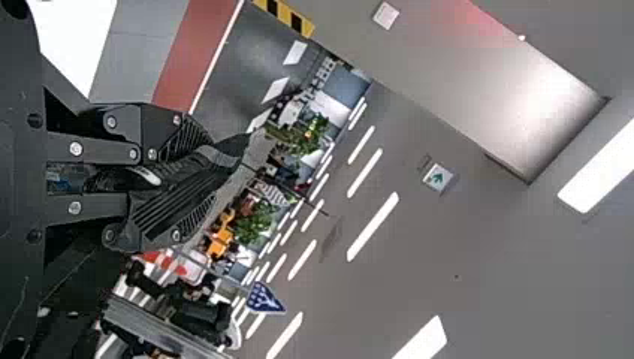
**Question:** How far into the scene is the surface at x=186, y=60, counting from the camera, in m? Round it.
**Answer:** 2.75m.

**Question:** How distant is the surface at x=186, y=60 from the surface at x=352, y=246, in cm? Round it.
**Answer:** 357cm.

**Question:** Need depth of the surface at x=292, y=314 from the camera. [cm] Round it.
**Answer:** 593cm.

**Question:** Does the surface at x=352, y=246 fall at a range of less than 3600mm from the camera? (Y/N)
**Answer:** N.

